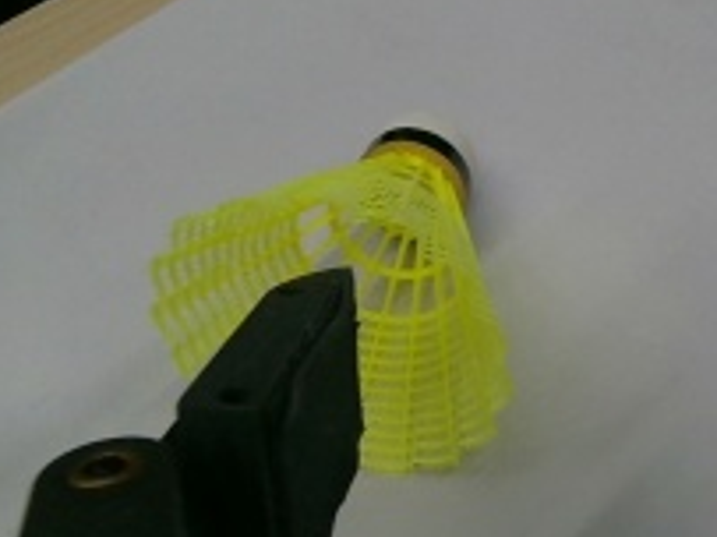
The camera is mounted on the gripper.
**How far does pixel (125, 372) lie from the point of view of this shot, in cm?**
19.2 centimeters

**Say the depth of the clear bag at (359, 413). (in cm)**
I can't tell, because I don't see any clear bag.

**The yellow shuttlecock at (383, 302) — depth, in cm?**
17.5 centimeters

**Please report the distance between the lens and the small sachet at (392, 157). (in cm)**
I can't see the small sachet here.

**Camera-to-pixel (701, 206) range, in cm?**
17.1 centimeters

